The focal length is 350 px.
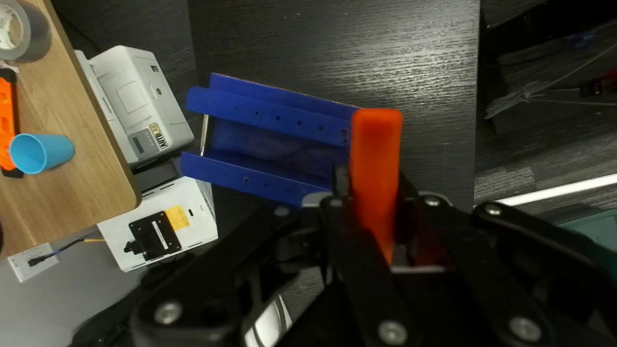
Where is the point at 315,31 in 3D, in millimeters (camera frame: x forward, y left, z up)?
(395, -5, 155)

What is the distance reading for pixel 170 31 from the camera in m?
1.40

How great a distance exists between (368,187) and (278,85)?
0.29 metres

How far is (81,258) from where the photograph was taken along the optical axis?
1218 mm

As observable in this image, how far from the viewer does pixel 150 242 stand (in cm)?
117.5

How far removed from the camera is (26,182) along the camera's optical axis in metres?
0.78

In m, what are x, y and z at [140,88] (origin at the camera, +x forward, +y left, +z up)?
(1.275, 0.620, 0.294)

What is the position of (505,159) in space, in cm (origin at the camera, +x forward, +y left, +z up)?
(133.0, -73.4, 3.7)

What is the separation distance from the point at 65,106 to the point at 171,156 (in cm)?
77.0

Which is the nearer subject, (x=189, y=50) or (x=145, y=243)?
(x=145, y=243)

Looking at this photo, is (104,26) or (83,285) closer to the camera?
(83,285)

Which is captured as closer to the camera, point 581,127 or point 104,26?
point 581,127

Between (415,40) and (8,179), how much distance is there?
35.43 inches

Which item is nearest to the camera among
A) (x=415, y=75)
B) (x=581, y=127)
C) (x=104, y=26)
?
(x=415, y=75)

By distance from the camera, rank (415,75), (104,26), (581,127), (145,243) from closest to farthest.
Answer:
(415,75) < (145,243) < (581,127) < (104,26)

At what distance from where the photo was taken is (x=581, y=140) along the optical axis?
1.28m

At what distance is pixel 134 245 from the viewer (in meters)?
1.15

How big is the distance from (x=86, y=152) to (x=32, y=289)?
584 millimetres

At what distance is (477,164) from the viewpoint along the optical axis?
1350 mm

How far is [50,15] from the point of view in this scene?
709mm

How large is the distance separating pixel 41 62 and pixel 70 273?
75.2 cm

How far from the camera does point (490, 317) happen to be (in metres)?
0.07

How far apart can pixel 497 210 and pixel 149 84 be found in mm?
1408
